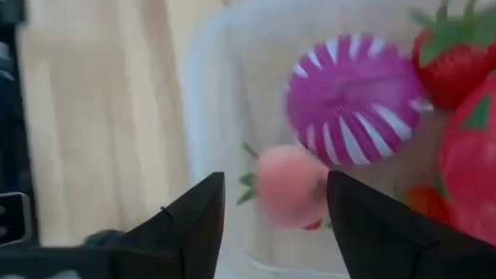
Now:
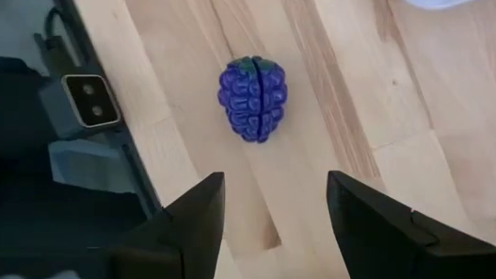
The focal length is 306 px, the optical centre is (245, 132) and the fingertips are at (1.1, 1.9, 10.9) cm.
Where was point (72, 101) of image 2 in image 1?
out of view
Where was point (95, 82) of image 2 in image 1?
[11, 201]
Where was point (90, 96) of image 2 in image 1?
out of view
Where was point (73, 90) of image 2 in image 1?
out of view
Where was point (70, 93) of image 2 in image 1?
out of view
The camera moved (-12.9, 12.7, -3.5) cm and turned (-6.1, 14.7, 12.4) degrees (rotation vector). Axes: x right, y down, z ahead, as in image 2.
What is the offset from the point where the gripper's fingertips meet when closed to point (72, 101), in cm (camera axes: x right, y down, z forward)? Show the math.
In image 1: out of view, so can't triangulate
Estimated depth ≈ 22.2 cm
Right of the camera = (x - centre x) * depth / focal length = (72 - 245) * 22.2 / 306 = -12.6 cm
Down from the camera = (y - centre y) * depth / focal length = (101 - 132) * 22.2 / 306 = -2.2 cm
From the fingertips = (right, down, depth) - fingertips = (-12.6, -2.2, 22.2) - (1.1, 1.9, 10.9) = (-13.7, -4.1, 11.3) cm
Would closing now pinch that exact spot? no
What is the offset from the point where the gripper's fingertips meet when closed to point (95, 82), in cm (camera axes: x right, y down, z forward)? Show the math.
In image 1: (11, 201)
Lens distortion: small
With the camera's turn undone = (11, 201) rotated by (6.1, -14.7, -12.4) degrees = (-111, 251)
Disparity in x = -111 - 95 = -206 px
Pixels from centre = -111 - 245 = -356 px
Depth = (focal length * move right - pixels from centre * move ahead) / disparity = (306 * (-12.9) - (-356) * (-3.5)) / (-206) = (-3947.4 - 1246) / (-206) = -5193.4 / (-206) = 25.2 cm
Right of the camera = (x - centre x) * depth / focal length = (95 - 245) * 25.2 / 306 = -12.4 cm
Down from the camera = (y - centre y) * depth / focal length = (82 - 132) * 25.2 / 306 = -4.1 cm
From the fingertips = (right, down, depth) - fingertips = (-12.4, -4.1, 25.2) - (1.1, 1.9, 10.9) = (-13.5, -6.0, 14.3) cm
Would closing now pinch that exact spot? no
